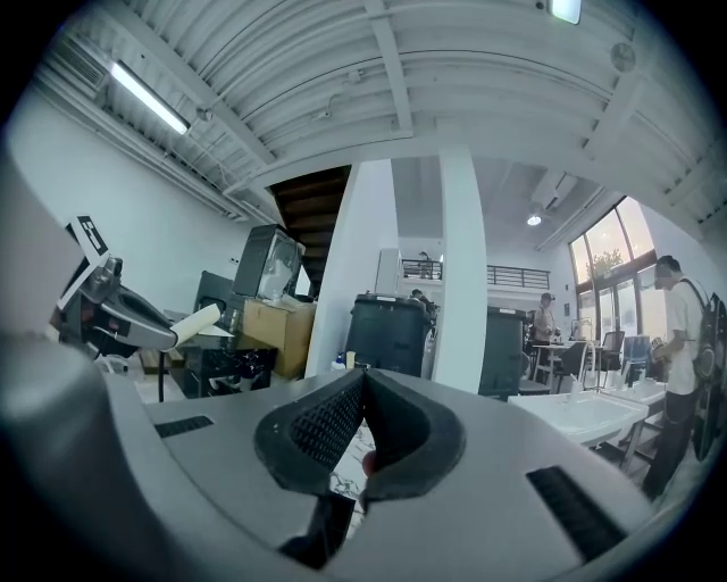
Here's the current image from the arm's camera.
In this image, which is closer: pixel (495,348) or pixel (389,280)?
pixel (495,348)
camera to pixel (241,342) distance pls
0.92 meters
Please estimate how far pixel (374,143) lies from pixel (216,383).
2.49 meters
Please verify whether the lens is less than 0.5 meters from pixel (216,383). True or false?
false
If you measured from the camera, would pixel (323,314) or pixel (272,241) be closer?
pixel (323,314)
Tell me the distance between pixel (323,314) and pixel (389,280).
1.33 meters
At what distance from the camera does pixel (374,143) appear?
1.32 meters
